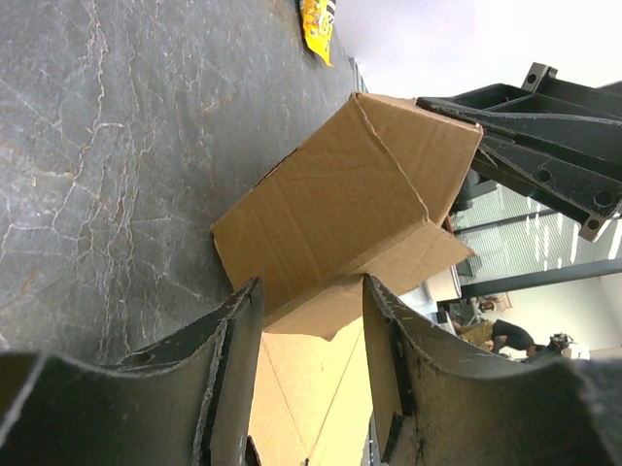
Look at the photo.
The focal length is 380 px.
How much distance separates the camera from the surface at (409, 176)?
135 millimeters.
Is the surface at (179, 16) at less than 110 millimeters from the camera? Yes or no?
No.
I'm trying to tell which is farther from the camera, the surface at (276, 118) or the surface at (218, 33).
The surface at (276, 118).
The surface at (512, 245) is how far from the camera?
3978 millimeters.
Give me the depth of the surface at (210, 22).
227 millimeters.
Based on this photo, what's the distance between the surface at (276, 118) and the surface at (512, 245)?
4242 millimeters.
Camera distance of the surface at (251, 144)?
240 millimeters.
